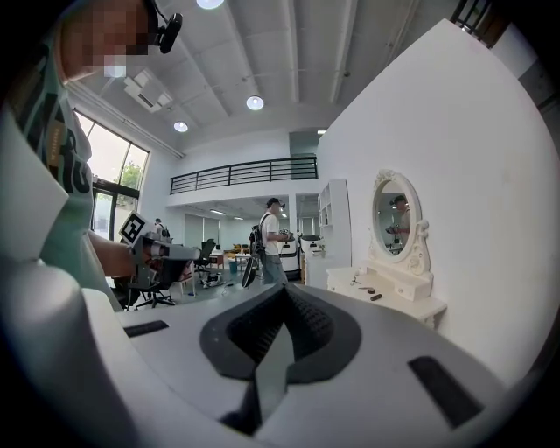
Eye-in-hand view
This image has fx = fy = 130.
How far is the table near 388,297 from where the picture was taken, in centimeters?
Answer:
57.6 cm
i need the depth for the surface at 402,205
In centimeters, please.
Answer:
73.4 cm
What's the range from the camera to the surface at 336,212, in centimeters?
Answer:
175.9 cm
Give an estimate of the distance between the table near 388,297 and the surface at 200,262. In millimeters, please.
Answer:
4134 mm
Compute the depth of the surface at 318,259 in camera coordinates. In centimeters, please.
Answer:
186.4 cm
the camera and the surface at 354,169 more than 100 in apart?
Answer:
no
